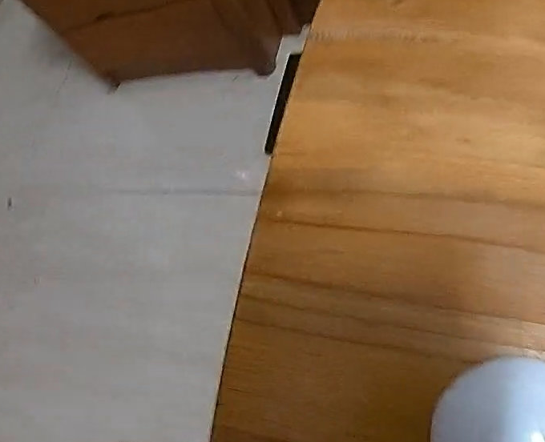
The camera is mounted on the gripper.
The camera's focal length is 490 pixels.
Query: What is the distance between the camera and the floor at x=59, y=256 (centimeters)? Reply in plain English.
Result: From the lens, the floor at x=59, y=256 is about 105.7 centimeters away.
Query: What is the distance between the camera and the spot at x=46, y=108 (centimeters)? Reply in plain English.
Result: From the lens, the spot at x=46, y=108 is about 127.2 centimeters away.
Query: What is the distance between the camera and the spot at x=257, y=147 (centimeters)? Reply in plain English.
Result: From the lens, the spot at x=257, y=147 is about 96.9 centimeters away.
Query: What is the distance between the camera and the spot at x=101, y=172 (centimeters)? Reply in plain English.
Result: From the lens, the spot at x=101, y=172 is about 109.7 centimeters away.
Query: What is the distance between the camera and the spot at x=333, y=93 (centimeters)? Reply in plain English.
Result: From the lens, the spot at x=333, y=93 is about 17.8 centimeters away.
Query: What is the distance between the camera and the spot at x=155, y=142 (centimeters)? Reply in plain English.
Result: From the lens, the spot at x=155, y=142 is about 107.0 centimeters away.
